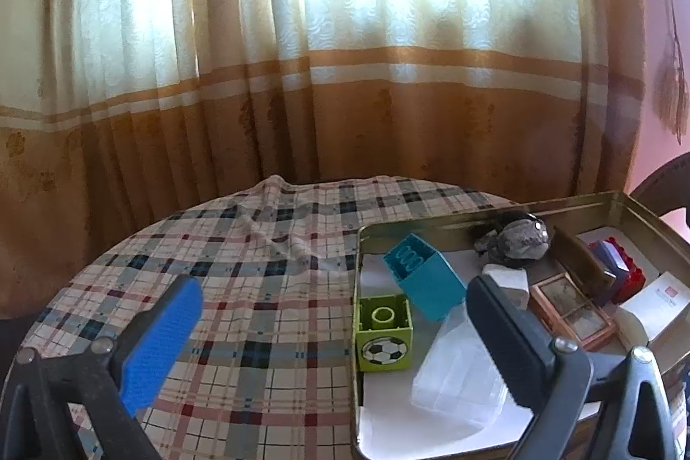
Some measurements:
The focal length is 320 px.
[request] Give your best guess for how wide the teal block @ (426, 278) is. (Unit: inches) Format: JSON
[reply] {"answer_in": 1.3}
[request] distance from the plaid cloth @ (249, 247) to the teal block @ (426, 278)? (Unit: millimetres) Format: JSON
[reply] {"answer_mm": 214}
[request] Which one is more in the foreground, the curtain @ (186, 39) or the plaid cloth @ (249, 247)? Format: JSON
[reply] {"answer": "plaid cloth"}
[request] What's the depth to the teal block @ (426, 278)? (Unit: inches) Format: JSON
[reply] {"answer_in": 7.2}
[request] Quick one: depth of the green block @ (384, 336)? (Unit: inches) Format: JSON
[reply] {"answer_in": 6.4}
